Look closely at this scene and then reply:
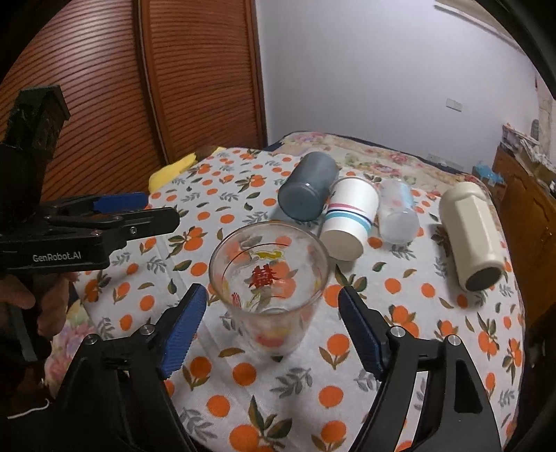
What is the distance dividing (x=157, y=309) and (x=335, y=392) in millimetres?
198

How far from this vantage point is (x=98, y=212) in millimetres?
156

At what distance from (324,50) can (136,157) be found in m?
1.907

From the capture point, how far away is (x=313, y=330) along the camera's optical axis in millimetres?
182

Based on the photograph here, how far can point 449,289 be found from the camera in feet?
0.621

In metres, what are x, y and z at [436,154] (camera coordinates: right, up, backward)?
(1.635, 0.755, -1.557)

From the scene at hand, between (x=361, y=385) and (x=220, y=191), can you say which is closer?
(x=361, y=385)

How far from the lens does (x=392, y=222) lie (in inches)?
9.30

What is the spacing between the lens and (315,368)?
6.09 inches

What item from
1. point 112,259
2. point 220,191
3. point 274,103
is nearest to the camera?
point 112,259

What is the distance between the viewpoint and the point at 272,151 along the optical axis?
3.729 feet

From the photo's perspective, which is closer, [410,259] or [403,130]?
[410,259]

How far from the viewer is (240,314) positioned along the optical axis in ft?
0.309

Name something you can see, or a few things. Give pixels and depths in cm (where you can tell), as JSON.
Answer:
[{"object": "striped paper cup", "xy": [349, 223], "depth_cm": 21.1}, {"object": "glass cup", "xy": [269, 285]}, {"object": "clear plastic cup", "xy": [396, 212]}, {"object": "cream cup", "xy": [469, 236]}, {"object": "orange-print tabletop", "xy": [365, 400], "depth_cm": 12.6}, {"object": "blue-grey tumbler", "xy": [308, 195], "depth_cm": 26.3}]

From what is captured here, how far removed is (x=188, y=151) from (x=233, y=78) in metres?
0.503

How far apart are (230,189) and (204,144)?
0.709m

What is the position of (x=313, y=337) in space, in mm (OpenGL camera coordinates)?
(38, -99, -177)

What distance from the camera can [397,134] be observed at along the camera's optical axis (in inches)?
65.83
